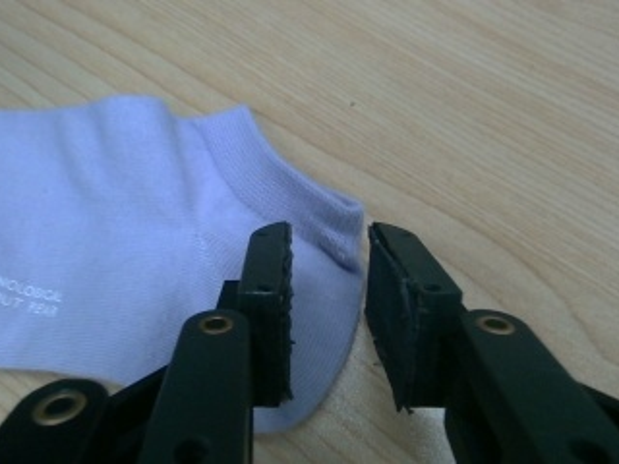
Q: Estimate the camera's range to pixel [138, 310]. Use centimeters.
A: It's about 9.2 centimeters away.
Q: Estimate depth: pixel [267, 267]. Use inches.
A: Its depth is about 3.1 inches.
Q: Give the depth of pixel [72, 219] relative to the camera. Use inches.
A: It's about 4.1 inches away.
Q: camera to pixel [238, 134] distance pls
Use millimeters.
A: It's about 119 millimeters away.
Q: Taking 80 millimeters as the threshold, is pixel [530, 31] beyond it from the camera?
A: Yes
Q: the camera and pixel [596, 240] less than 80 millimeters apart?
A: No
